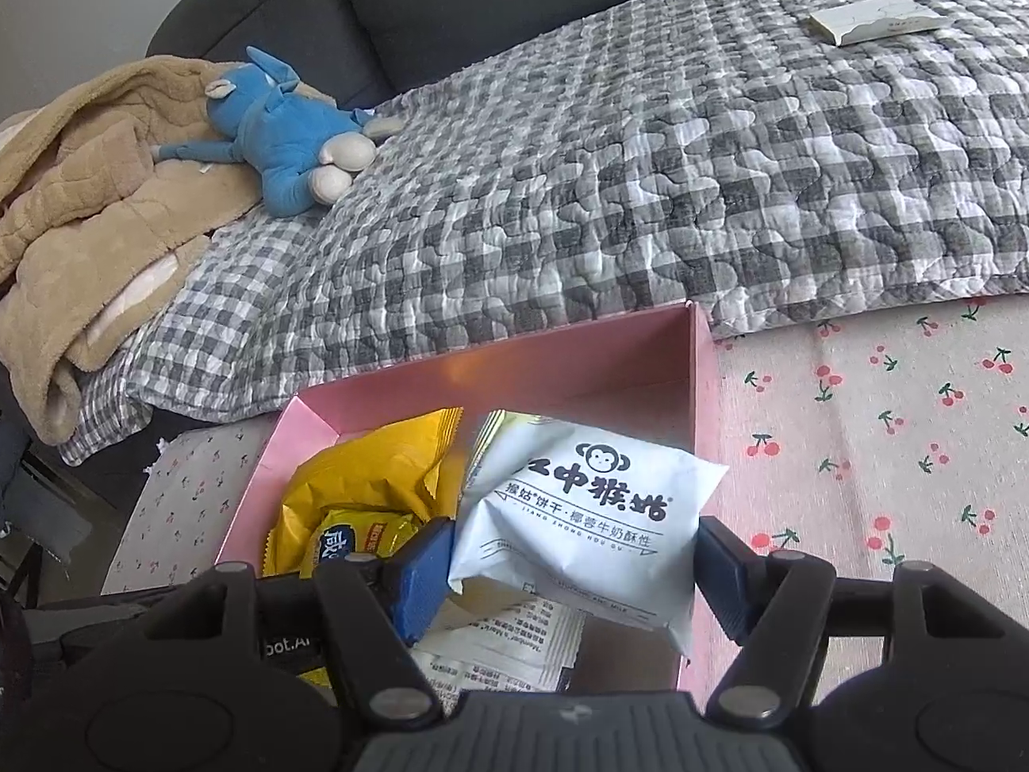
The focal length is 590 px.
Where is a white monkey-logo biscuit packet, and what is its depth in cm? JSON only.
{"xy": [585, 518], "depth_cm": 13.5}
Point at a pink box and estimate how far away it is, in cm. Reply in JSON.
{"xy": [642, 374], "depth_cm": 27.2}
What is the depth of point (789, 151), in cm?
25.4
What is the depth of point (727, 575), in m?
0.106
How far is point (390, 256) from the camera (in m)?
0.371
